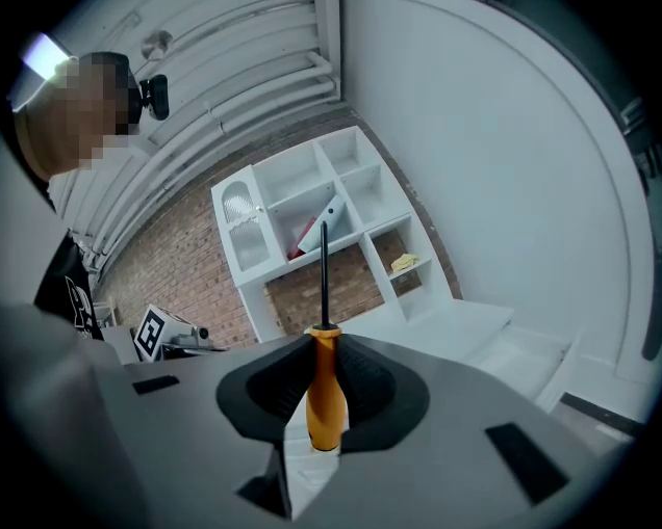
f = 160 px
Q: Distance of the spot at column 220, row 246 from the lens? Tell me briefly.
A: About 109.1 centimetres from the camera.
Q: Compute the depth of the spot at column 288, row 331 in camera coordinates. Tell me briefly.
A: I'd estimate 103.0 centimetres.
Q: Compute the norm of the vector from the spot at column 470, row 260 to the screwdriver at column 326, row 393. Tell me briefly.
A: I'd say 113.7 centimetres.
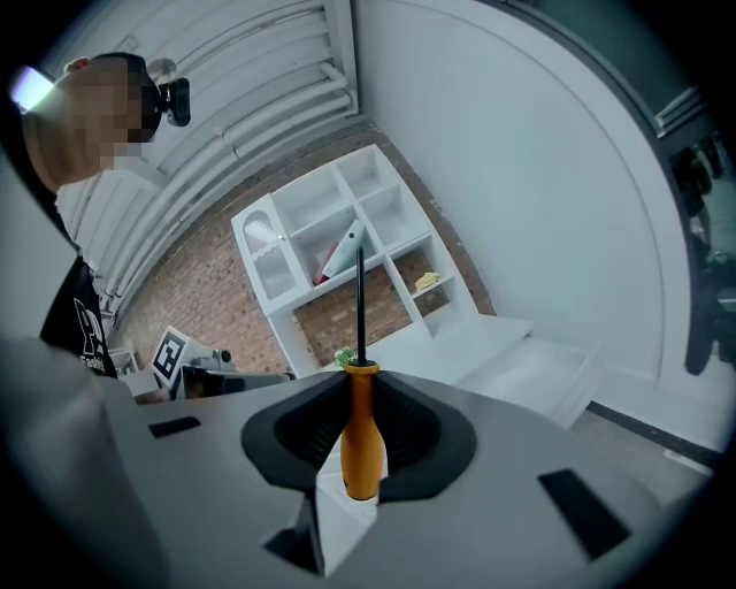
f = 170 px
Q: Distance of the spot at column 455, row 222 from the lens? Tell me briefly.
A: About 110.9 centimetres from the camera.
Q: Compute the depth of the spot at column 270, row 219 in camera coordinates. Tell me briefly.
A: I'd estimate 86.8 centimetres.
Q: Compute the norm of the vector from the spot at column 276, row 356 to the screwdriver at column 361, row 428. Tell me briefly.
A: I'd say 130.4 centimetres.
